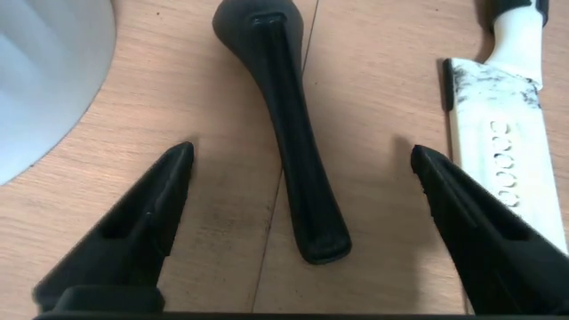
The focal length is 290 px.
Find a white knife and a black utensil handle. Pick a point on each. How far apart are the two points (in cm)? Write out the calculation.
White knife: pixel (511, 133), depth ≈ 14.4 cm
Black utensil handle: pixel (289, 133), depth ≈ 13.2 cm
Offset across the image ≈ 11.1 cm
Depth offset = 14.4 - 13.2 = 1.2 cm
Distance = √(offset across the image² + depth offset²) = √(11.1² + 1.2²) = 11.2 cm
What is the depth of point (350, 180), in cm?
14.3
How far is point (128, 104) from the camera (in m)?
0.145
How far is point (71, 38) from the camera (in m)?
0.122
